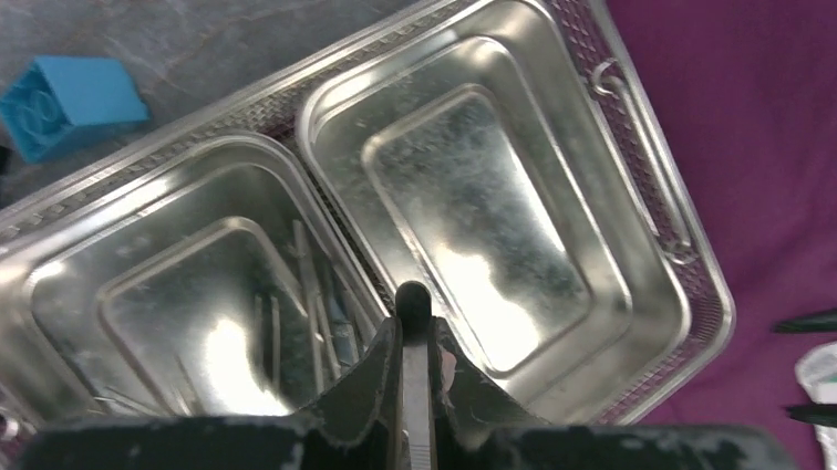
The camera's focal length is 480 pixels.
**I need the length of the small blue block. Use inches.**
2.4 inches

